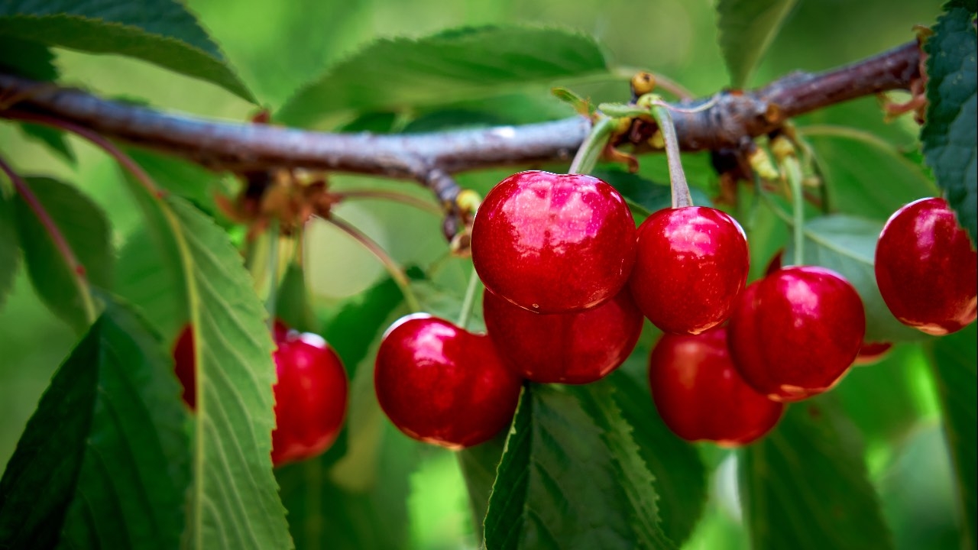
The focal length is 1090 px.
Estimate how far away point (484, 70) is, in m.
0.252
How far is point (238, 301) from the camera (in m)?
0.193
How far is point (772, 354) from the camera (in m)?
0.175
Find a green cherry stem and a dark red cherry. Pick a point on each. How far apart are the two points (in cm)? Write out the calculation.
Green cherry stem: pixel (593, 146), depth: about 17.7 cm
Dark red cherry: pixel (554, 242), depth: about 15.4 cm
Gap across the image: about 1.8 cm
Depth gap = 17.7 - 15.4 = 2.3 cm
Total distance = sqrt(gap across the image^2 + depth gap^2) = sqrt(1.8^2 + 2.3^2) = 2.9 cm
